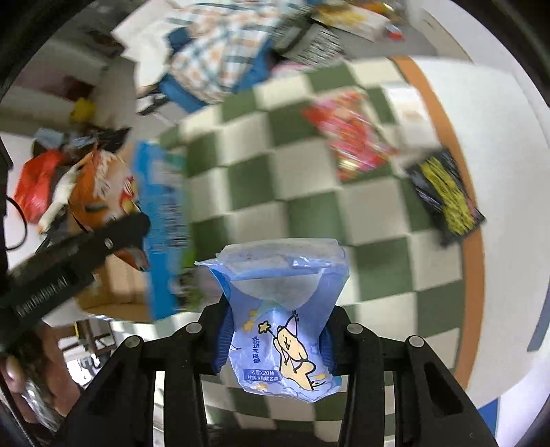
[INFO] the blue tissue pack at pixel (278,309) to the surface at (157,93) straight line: 120.9 cm
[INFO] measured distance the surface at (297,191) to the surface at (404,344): 25.4 cm
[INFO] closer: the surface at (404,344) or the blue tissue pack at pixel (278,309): the surface at (404,344)
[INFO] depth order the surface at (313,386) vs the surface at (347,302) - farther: the surface at (347,302)
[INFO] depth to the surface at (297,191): 29.6 cm
